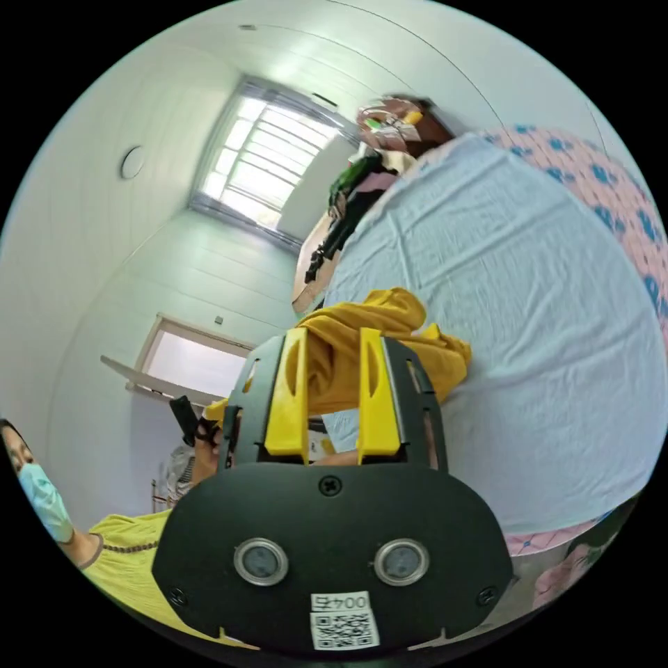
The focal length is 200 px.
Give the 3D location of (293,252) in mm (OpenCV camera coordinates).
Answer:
(-881, -1843, 3764)

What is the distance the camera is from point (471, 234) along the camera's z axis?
1.275 ft

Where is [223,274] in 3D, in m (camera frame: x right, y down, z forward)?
(-1.783, -1.048, 2.683)

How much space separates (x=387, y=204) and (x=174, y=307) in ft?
8.960

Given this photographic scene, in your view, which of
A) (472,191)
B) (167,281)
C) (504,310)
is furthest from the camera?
(167,281)

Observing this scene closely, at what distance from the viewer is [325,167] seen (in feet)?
7.847

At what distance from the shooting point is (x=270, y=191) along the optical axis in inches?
112.46

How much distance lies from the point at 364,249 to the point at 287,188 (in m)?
3.286

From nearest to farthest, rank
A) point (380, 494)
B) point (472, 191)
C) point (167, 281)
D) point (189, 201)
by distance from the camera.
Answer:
1. point (380, 494)
2. point (472, 191)
3. point (167, 281)
4. point (189, 201)

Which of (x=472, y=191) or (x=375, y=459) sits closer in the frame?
(x=375, y=459)

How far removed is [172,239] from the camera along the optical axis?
234.0 centimetres

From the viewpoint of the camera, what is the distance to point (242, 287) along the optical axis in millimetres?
2805

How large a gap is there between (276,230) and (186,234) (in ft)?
5.708

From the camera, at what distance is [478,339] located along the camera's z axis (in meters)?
0.333

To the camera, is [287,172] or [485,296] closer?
[485,296]

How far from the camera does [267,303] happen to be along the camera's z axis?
9.711 feet

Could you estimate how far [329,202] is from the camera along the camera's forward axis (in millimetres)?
1685

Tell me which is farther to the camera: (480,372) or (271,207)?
(271,207)

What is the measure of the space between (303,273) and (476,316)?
7.897ft

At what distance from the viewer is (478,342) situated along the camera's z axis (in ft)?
1.088

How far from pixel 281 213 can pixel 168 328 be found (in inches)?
109.09

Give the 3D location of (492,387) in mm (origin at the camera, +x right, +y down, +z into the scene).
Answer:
(290, 86, 284)

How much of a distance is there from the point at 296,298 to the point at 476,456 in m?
2.410
